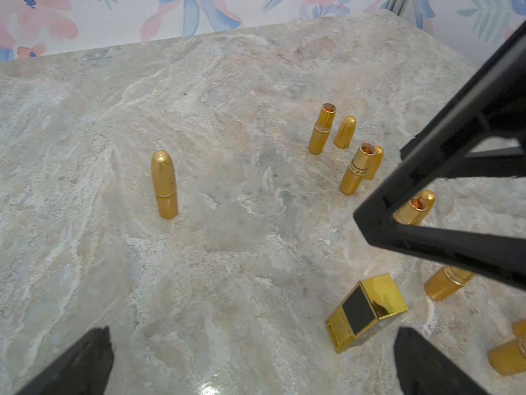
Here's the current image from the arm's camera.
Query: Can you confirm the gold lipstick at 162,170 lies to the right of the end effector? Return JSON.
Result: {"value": false}
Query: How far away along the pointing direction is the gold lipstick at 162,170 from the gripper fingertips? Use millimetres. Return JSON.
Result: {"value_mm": 153}
